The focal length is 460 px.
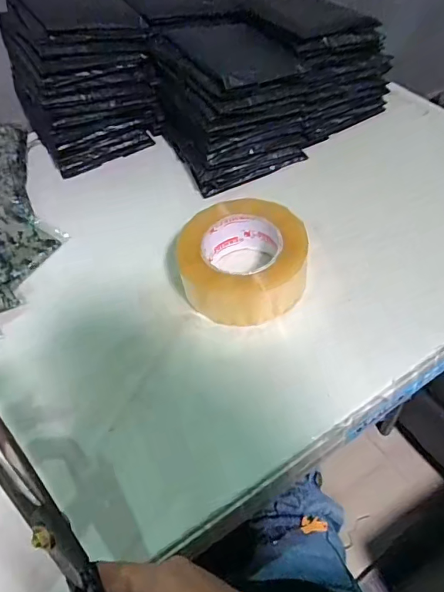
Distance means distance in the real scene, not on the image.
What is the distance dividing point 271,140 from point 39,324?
0.34m

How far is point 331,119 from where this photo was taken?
602 millimetres

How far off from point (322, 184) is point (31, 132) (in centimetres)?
43.1

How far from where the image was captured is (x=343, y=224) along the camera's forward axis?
499mm

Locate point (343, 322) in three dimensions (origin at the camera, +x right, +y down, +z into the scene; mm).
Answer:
(117, 25, 441)

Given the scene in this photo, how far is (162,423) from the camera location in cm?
40.0

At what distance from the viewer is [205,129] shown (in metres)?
0.52

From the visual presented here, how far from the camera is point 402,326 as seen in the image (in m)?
0.43

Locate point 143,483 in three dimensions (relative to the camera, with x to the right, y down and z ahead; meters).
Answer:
(-0.063, 0.151, 0.369)

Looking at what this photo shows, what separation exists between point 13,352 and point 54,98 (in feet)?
0.98

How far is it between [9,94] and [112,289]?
13.69 inches

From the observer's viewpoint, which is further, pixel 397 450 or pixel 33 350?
pixel 397 450

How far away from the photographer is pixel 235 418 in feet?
1.33

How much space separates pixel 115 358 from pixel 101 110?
32.3cm

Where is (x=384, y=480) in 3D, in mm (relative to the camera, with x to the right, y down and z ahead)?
(366, 416, 1033)

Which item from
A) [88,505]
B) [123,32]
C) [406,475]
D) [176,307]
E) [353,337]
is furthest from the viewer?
[406,475]

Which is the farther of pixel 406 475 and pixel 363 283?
pixel 406 475

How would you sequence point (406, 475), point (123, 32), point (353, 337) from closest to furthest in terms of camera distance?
point (353, 337) < point (123, 32) < point (406, 475)

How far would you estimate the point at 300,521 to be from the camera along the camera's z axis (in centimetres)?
49.0

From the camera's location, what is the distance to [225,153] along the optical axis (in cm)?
53.9

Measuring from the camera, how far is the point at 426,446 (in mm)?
1005

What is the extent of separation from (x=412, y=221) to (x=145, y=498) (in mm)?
366

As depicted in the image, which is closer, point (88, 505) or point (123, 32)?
point (88, 505)
